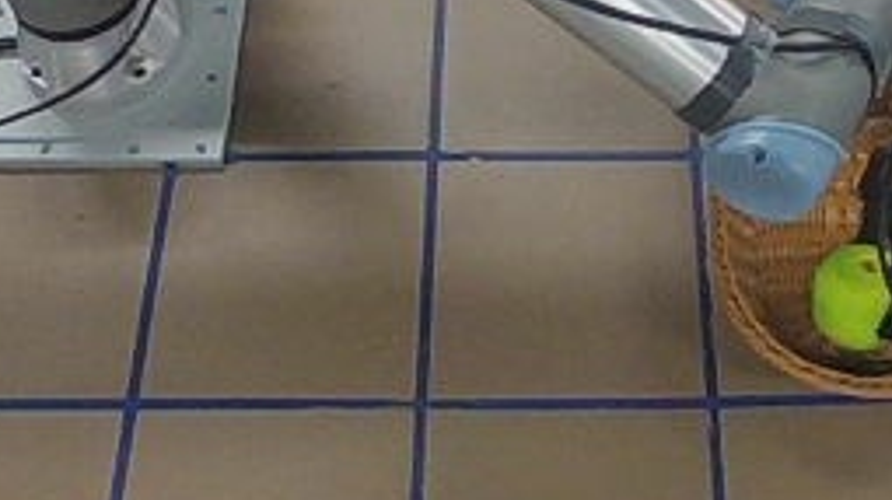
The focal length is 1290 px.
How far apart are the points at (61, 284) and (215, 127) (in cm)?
19.4
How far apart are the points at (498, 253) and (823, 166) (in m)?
0.42
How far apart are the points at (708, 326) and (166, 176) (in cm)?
50.9
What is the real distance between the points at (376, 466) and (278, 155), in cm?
31.8
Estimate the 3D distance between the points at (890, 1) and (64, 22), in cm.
69.0
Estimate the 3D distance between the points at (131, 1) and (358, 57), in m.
0.22
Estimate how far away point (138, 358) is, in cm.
108.8
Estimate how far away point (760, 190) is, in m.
0.78
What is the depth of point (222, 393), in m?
1.07
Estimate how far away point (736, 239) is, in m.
1.07
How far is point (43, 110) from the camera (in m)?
1.19
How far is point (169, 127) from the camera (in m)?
1.19
